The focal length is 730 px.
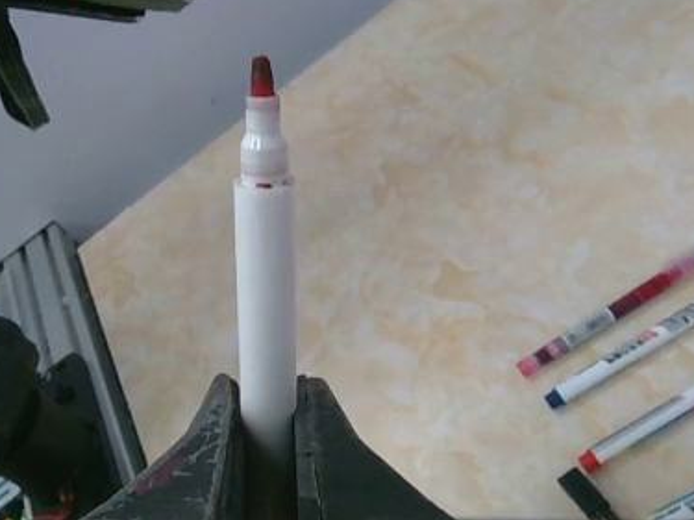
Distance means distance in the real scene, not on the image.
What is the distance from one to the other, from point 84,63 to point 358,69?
0.259m

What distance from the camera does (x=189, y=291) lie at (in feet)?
1.925

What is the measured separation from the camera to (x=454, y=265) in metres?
0.484

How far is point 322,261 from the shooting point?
0.541 m

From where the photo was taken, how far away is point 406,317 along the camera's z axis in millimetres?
476

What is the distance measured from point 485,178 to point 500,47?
0.144m

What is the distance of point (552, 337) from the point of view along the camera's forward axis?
0.421m

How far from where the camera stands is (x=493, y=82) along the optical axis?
0.580 metres

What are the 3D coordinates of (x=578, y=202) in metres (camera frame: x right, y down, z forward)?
(0.147, -0.036, 0.473)

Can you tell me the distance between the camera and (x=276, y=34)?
2.462 ft

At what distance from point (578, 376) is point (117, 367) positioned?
1.171 feet

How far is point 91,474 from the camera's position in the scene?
0.494 metres

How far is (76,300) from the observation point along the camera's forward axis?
64.6cm

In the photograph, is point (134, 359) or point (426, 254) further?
point (134, 359)

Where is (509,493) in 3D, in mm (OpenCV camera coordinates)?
(84, 121, 377)

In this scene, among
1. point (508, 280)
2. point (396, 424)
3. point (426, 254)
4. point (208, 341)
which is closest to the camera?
point (396, 424)

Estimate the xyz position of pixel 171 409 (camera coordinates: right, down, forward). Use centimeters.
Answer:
(-12.8, 10.9, 51.5)

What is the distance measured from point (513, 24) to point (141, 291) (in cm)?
38.2

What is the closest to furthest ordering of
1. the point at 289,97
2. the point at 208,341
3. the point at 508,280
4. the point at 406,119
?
the point at 508,280
the point at 208,341
the point at 406,119
the point at 289,97

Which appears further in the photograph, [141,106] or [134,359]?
[141,106]

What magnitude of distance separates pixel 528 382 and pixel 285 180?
1.094 ft

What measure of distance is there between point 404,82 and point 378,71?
0.126 ft

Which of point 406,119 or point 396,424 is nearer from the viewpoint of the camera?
point 396,424
